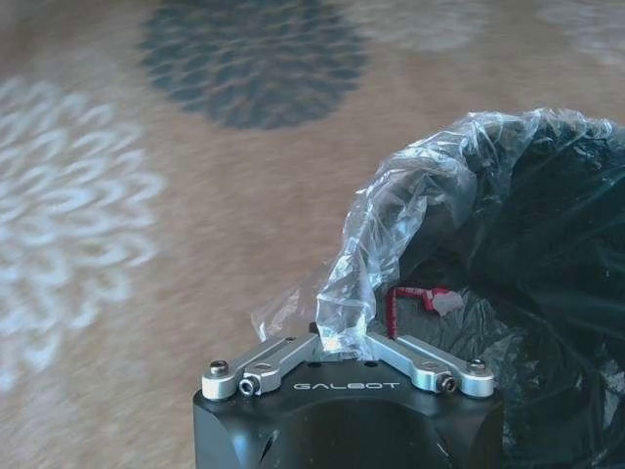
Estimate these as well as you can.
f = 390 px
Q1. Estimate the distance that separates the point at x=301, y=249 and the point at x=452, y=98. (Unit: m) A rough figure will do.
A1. 0.38 m

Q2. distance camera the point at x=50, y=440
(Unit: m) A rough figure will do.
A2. 0.37 m

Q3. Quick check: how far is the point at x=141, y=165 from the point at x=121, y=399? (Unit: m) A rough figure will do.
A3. 0.29 m

